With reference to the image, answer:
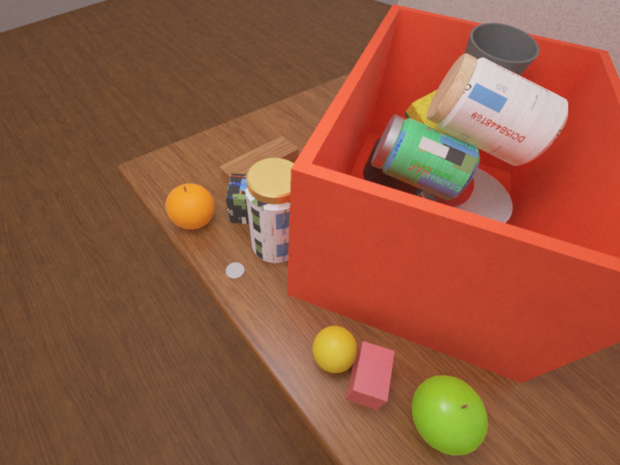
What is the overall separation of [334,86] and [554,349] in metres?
0.656

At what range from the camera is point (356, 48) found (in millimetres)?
2494

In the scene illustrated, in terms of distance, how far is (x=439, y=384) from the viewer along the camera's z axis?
0.327 meters

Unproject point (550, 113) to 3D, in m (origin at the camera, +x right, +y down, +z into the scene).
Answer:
(0.248, -0.123, 0.340)

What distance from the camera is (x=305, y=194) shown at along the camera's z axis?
0.279m

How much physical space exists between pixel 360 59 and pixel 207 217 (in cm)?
28.3

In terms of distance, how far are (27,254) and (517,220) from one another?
1579 millimetres

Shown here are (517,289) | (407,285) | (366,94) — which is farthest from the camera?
(366,94)

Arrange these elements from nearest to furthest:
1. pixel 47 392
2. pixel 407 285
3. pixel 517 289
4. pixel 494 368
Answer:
pixel 517 289
pixel 407 285
pixel 494 368
pixel 47 392

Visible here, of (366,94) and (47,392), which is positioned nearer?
(366,94)

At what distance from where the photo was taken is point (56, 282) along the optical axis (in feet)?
3.917

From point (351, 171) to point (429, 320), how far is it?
0.311m

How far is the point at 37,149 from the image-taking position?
1601 mm

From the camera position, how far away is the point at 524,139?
13.86 inches

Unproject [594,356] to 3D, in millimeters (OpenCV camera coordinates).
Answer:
(359, 156, 414)

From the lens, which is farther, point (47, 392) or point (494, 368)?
point (47, 392)

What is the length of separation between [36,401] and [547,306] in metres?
1.288

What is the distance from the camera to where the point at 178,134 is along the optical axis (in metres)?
1.739

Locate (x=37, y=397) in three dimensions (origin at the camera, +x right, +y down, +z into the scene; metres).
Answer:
(-0.801, 0.484, 0.974)

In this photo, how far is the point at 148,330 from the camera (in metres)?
1.114

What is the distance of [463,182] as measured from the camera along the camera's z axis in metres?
0.389

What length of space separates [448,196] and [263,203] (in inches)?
8.97
